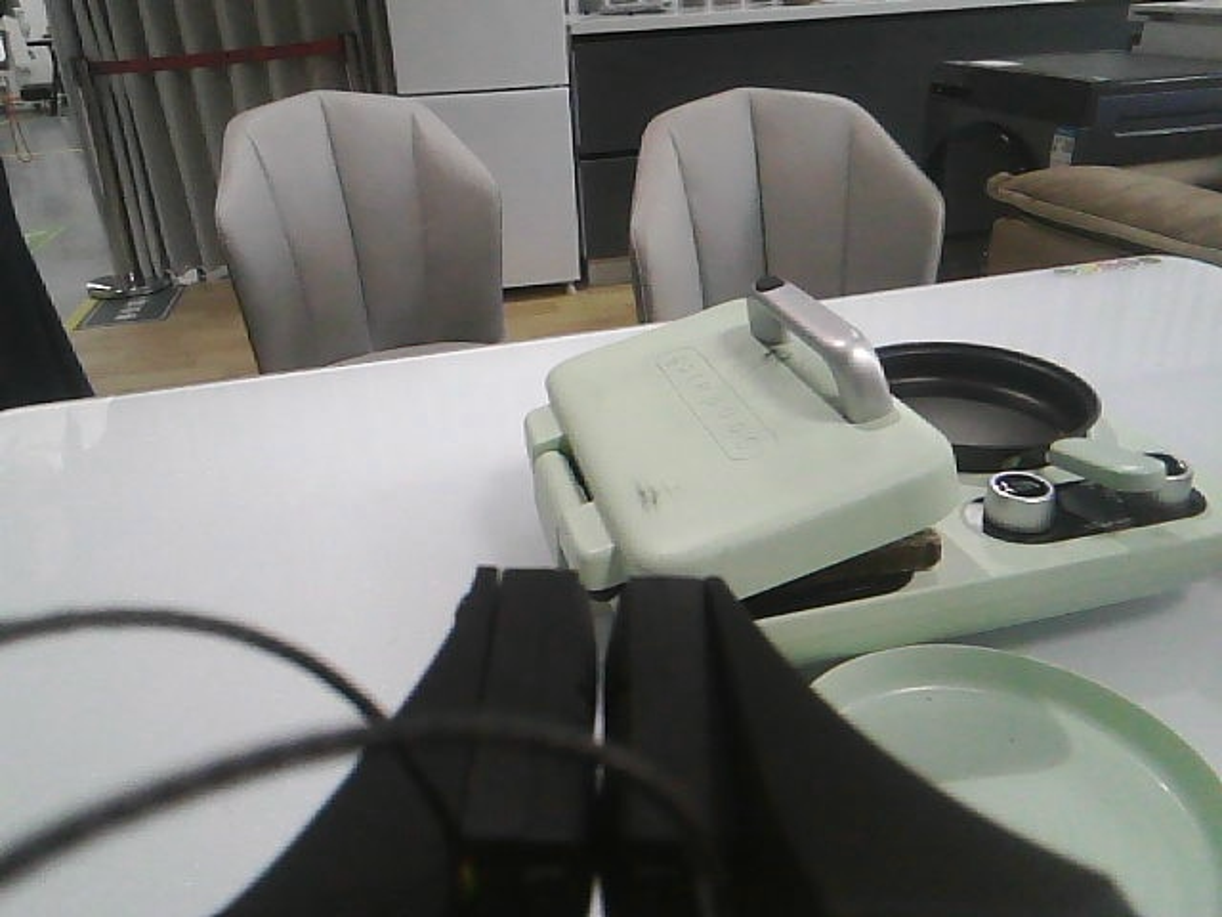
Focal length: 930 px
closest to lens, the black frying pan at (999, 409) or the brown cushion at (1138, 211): the black frying pan
